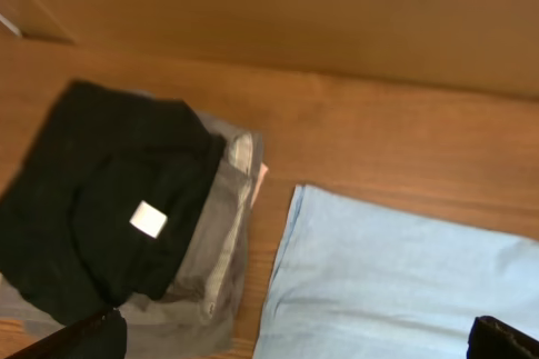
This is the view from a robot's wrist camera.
Q: What distance separates the cloth at (x=126, y=151) from the camera? Answer in a sentence.
A: The depth is 0.358 m.
Q: The cloth at (x=126, y=151) — how wide is it in reality? Answer in a sentence.
A: It's about 0.196 m across.
Q: What's the z-distance of the small white tag at (x=148, y=220) from the camera? Tell me briefly.
A: Looks like 0.377 m.
